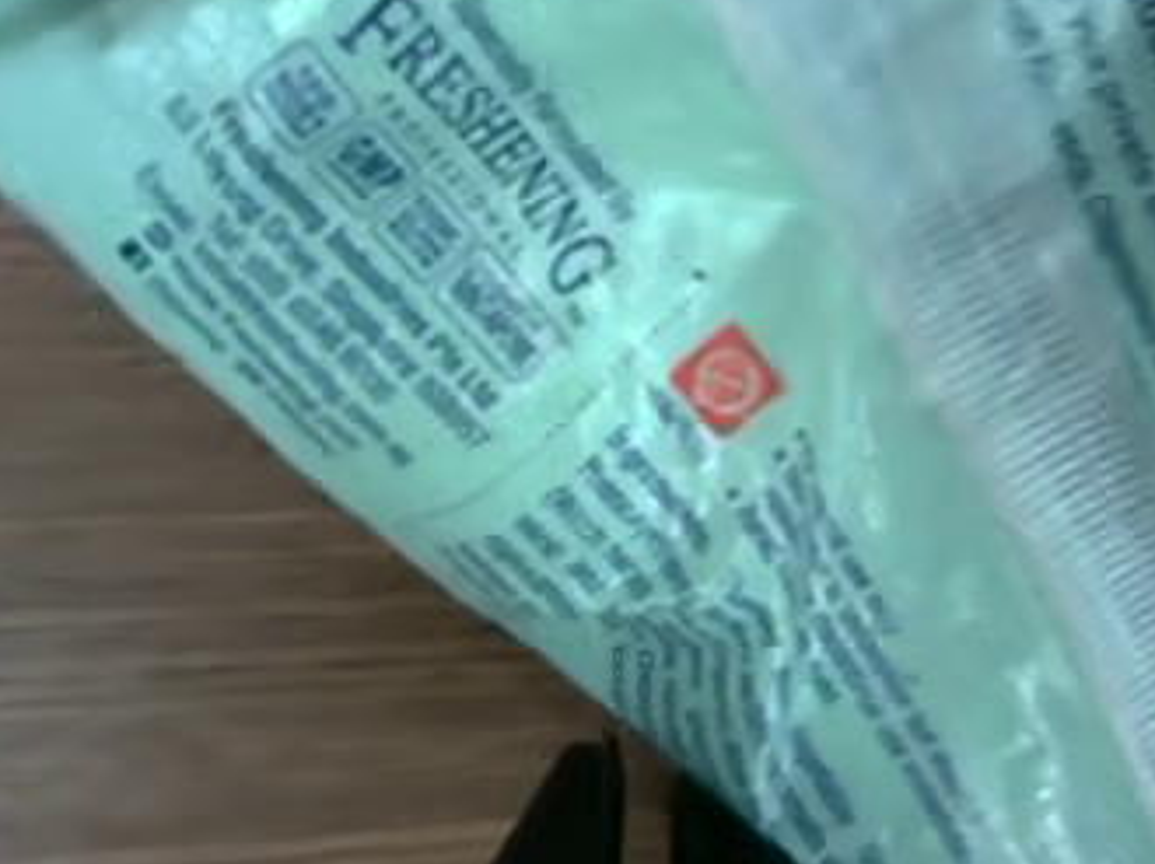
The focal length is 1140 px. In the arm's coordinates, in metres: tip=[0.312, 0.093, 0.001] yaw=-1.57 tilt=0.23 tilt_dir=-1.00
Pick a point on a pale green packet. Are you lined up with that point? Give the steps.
Pale green packet: pixel (302, 124)
Spot straight below the gripper: (616, 701)
Gap right in the image ≈ -0.022 m
Gap up in the image ≈ 0.056 m
Image right, in the arm's axes = (cos(yaw), sin(yaw)) = (cos(-1.57), sin(-1.57)) = (0.001, -1.000)
Image up, in the arm's axes = (-sin(yaw), cos(yaw)) = (1.000, 0.001)
Move = gap right × image right + gap up × image up = -0.022 × (0.001, -1.000) + 0.056 × (1.000, 0.001) = (0.056, 0.022) m
Goal = tip + move = (0.312, 0.093) + (0.056, 0.022) = (0.368, 0.115) m
Length of the move = √(0.056² + 0.022²) = 0.060 m
Lined up (within 0.02 m)? 0.060 ≥ 0.02, so no
